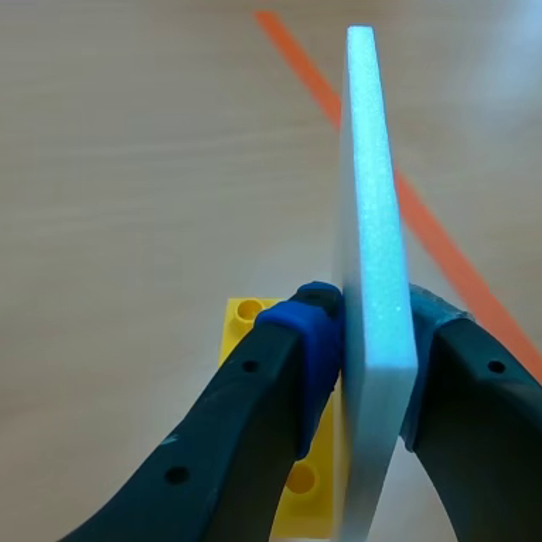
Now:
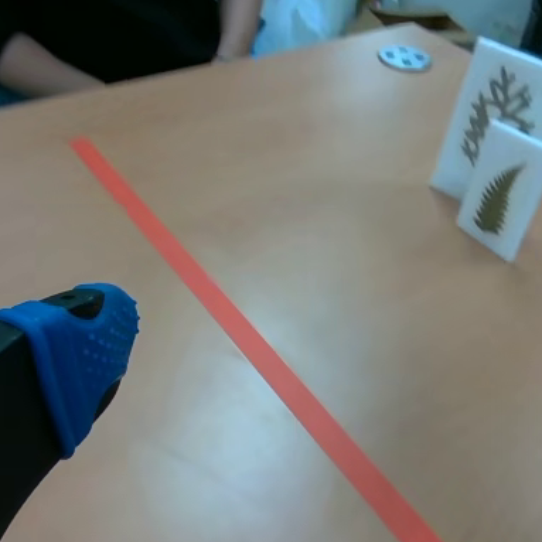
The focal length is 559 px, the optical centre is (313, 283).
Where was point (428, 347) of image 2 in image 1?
out of view
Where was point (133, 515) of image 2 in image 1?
hidden
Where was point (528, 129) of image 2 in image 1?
out of view
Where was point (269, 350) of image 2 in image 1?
[471, 276]
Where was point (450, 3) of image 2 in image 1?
out of view
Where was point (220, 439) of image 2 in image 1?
hidden
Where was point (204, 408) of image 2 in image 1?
hidden
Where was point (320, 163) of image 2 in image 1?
[536, 90]
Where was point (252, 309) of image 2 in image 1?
[452, 226]
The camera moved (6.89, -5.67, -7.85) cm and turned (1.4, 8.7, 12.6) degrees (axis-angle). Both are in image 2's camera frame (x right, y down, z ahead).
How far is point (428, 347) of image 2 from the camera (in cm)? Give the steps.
In image 1: out of view, so can't triangulate
Estimated depth ≈ 41.2 cm
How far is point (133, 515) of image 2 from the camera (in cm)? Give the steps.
In image 1: hidden, so can't triangulate
Estimated depth ≈ 30.4 cm
